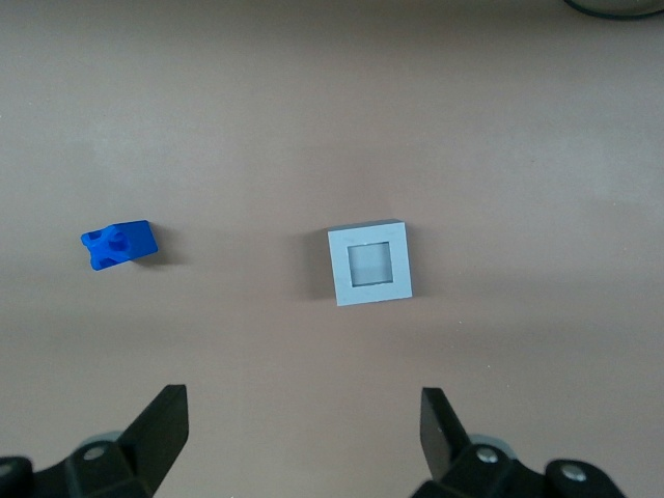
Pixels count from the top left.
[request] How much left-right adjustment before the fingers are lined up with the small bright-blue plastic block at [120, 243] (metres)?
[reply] left by 0.249
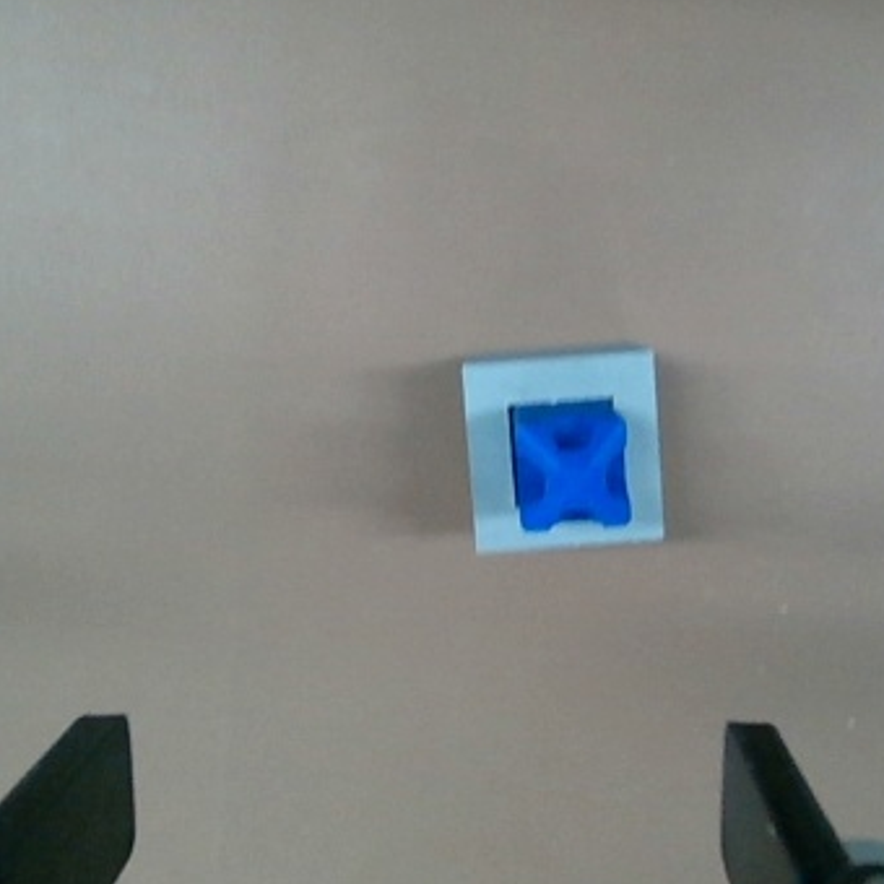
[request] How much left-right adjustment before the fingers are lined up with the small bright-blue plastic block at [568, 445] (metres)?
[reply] right by 0.032
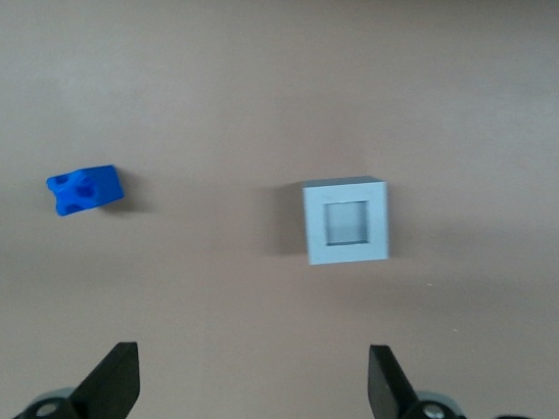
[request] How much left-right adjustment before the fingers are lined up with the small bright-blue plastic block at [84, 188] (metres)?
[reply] left by 0.220
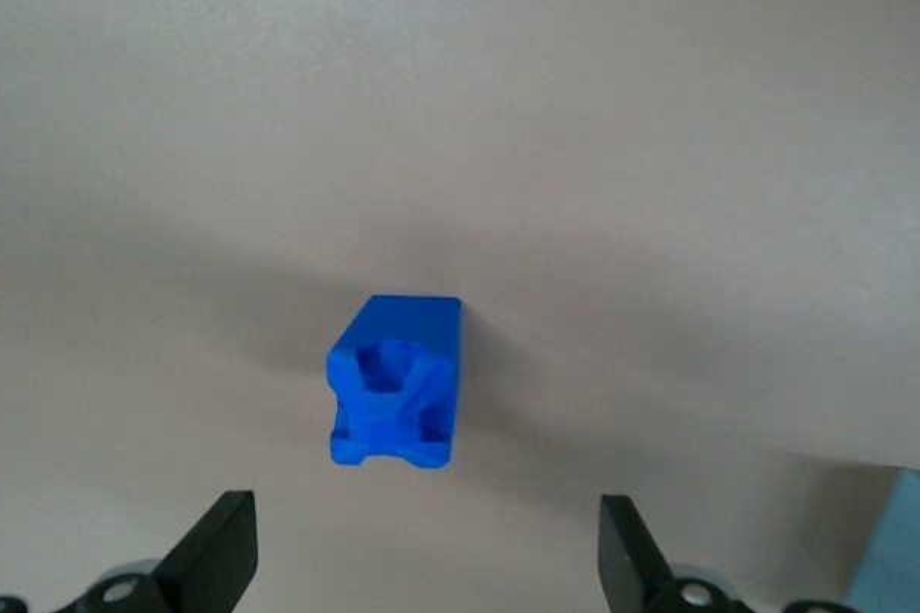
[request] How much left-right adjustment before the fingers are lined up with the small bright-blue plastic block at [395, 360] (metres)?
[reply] left by 0.020
